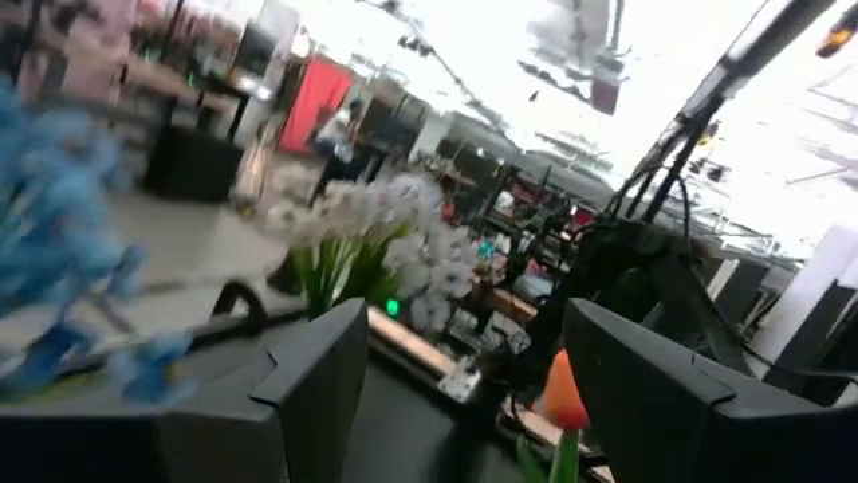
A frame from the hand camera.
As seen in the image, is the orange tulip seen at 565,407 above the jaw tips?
No
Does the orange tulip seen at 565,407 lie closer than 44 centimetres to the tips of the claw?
Yes
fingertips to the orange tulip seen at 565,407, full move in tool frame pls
6.9 centimetres to the right / 12.4 centimetres down / 11.3 centimetres forward
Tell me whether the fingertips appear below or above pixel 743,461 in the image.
Above
